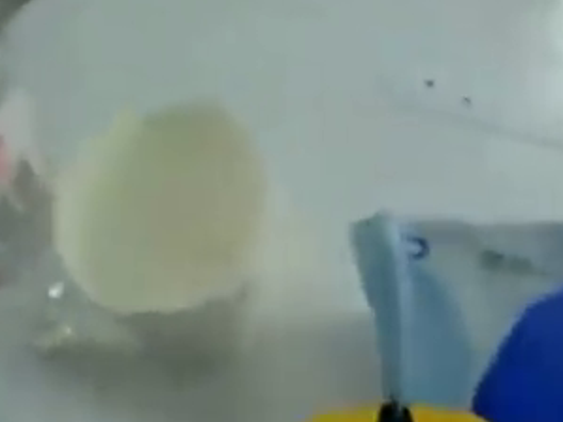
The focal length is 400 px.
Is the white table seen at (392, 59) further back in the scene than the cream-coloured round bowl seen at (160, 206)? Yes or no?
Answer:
Yes.
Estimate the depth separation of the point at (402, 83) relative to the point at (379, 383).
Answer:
About 13.6 cm.
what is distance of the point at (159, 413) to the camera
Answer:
About 14.9 cm.
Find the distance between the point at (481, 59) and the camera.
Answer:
About 34.0 cm.
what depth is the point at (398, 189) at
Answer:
About 22.7 cm.
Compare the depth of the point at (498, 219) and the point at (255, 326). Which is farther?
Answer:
The point at (498, 219).
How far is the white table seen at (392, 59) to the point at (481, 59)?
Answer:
About 10.4 cm.
